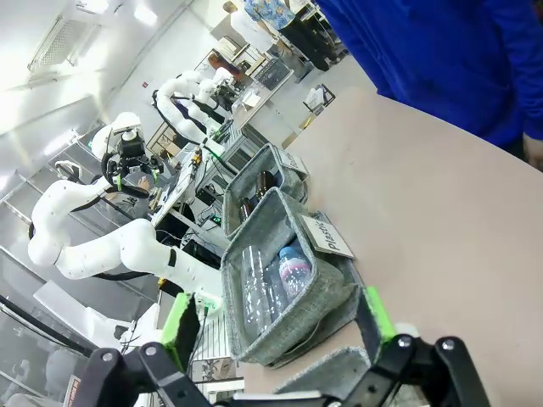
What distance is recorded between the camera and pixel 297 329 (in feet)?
1.350

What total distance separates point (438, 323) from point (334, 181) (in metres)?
0.419

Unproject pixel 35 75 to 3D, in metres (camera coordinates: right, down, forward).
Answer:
(-2.374, -1.354, 2.182)

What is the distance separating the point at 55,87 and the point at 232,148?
2.543m

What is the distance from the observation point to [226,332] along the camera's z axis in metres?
0.905

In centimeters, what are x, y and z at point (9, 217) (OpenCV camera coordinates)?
(-304.8, 8.8, 261.5)

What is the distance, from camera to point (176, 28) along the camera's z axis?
483.0 centimetres

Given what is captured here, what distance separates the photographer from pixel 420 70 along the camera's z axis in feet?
1.713

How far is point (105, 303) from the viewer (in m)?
3.148

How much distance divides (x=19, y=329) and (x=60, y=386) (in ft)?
2.183

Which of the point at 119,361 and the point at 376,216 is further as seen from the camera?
the point at 376,216

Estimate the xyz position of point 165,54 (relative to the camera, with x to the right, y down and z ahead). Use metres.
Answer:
(-1.999, -2.906, 4.981)

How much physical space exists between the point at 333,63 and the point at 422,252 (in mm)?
4616

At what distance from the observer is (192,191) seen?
2.658 m

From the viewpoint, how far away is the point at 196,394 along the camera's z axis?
0.075 meters

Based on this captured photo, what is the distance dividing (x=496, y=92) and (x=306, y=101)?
9.398 feet

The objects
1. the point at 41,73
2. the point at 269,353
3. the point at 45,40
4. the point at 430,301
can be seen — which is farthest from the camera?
the point at 41,73

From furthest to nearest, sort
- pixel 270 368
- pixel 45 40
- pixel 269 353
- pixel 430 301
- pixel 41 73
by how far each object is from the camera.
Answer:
pixel 41 73
pixel 45 40
pixel 270 368
pixel 269 353
pixel 430 301

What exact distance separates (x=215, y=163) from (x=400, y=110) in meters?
1.915

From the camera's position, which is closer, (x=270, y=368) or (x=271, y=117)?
(x=270, y=368)

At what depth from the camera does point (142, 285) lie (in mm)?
3754

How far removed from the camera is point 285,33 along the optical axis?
4.026 m
